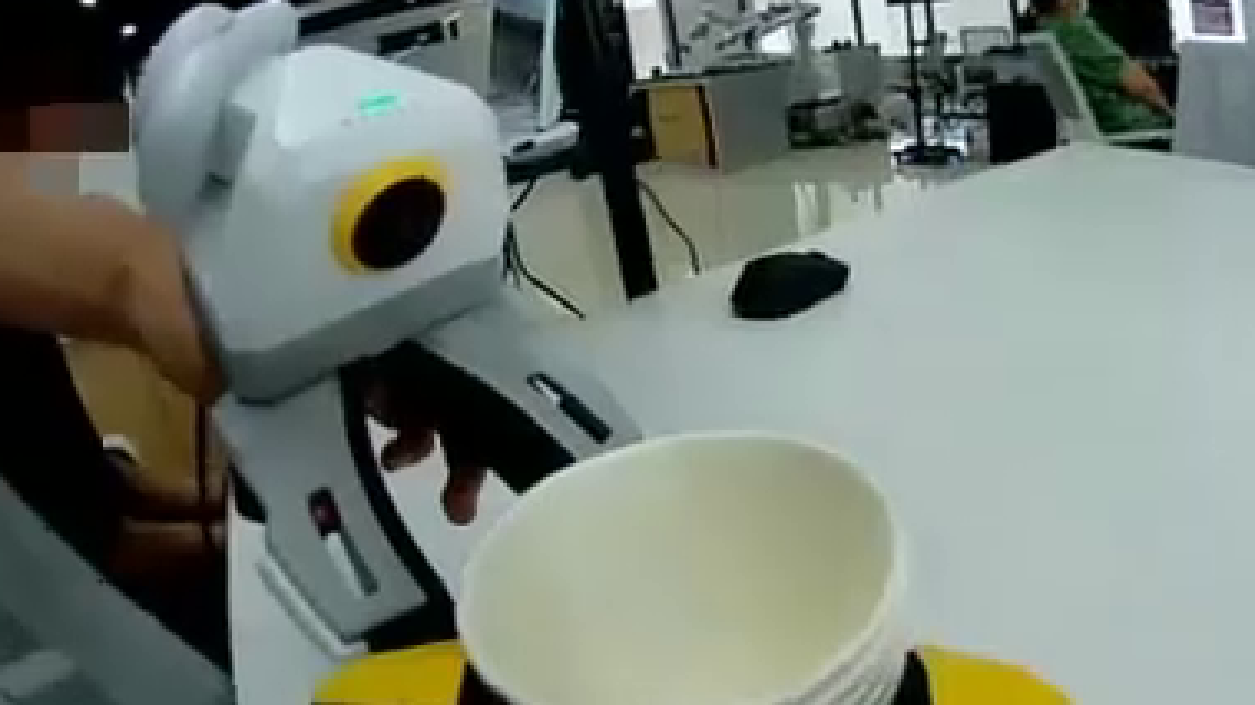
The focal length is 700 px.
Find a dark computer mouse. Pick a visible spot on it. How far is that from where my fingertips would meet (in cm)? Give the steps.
Where the fingertips would meet: pixel (748, 595), depth ≈ 12.8 cm
Dark computer mouse: pixel (789, 282), depth ≈ 52.9 cm
Ahead = object depth - fingertip depth = 52.9 - 12.8 = 40.1 cm
Right of the fingertips ≈ 6.5 cm
Down from the fingertips ≈ -7.8 cm
Distance = √(ahead² + right² + down²) = √(40.1² + 6.5² + (-7.8)²) = 41.4 cm
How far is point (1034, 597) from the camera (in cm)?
22.7
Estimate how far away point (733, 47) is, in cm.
512.0
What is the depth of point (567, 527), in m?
0.111
